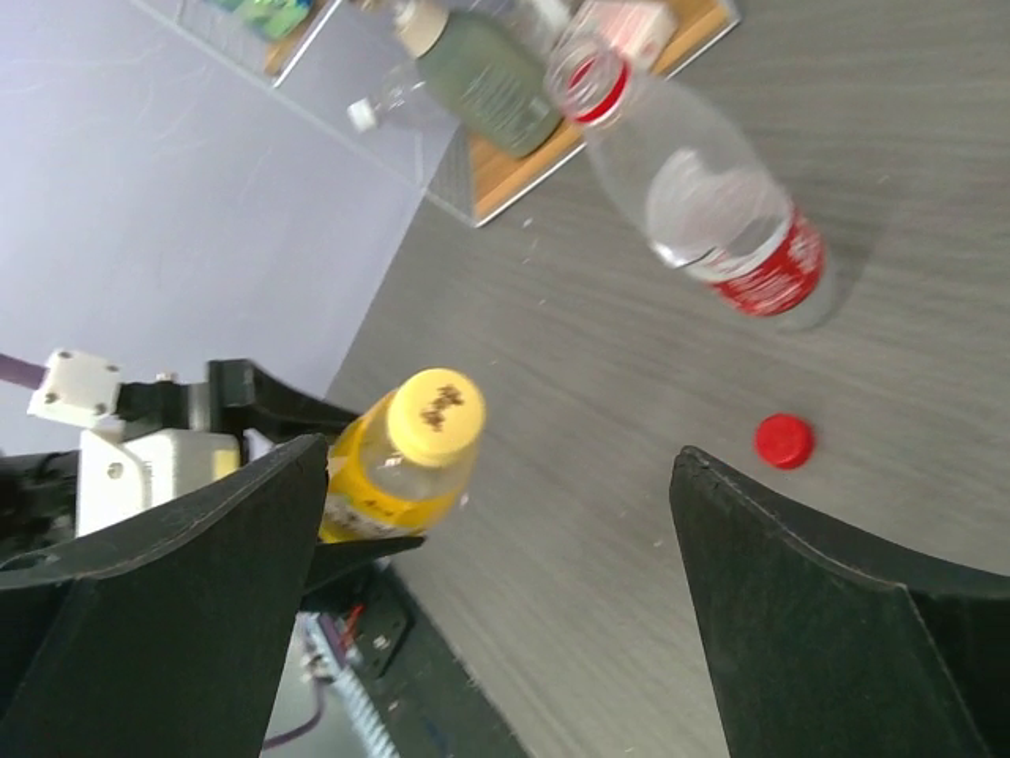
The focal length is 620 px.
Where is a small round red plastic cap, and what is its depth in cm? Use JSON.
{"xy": [783, 441], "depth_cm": 35.1}
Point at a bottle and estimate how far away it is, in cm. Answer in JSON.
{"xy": [679, 169], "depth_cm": 26.0}
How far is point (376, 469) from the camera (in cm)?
23.4
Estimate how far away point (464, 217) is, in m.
0.650
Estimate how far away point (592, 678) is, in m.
0.403
